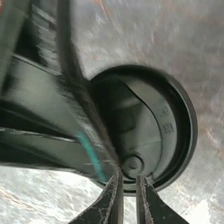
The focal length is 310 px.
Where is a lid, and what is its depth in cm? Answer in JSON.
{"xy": [158, 128], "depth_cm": 18.6}
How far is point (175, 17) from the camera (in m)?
0.276
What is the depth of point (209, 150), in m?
0.282
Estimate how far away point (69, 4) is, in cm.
13.2
